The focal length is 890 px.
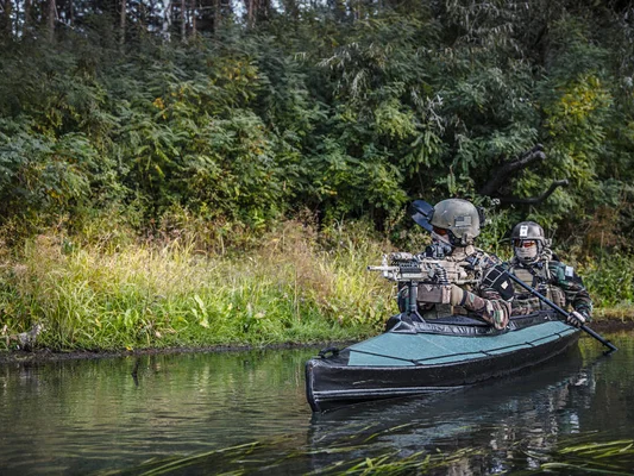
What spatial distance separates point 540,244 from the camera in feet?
38.5

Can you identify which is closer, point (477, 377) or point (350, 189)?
point (477, 377)

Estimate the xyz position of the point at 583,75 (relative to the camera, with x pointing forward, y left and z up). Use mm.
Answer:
(17953, -5350, 3260)

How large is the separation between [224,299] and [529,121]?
8.36 m

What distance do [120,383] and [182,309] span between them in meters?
3.23

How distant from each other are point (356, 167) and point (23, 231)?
22.8 feet

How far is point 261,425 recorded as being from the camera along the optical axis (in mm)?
7011

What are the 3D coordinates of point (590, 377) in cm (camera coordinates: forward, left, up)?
(964, -295, -151)

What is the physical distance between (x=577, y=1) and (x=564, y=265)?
12.5 metres

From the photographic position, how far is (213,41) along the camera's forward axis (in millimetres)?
18539

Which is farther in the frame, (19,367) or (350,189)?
(350,189)

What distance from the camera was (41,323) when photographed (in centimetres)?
1118

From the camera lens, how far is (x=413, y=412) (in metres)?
7.56

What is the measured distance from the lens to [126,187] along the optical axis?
1574 centimetres

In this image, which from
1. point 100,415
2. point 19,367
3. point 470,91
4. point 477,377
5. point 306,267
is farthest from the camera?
point 470,91

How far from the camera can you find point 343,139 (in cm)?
1777

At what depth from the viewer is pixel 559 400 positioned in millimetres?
8276

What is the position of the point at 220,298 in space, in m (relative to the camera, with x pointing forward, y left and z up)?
(12.64, 1.37, -0.85)

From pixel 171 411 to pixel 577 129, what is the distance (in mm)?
12719

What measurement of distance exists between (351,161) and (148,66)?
14.7 feet

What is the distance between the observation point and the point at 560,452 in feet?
19.4

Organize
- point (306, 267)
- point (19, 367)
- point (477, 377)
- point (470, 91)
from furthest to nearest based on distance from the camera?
point (470, 91), point (306, 267), point (19, 367), point (477, 377)
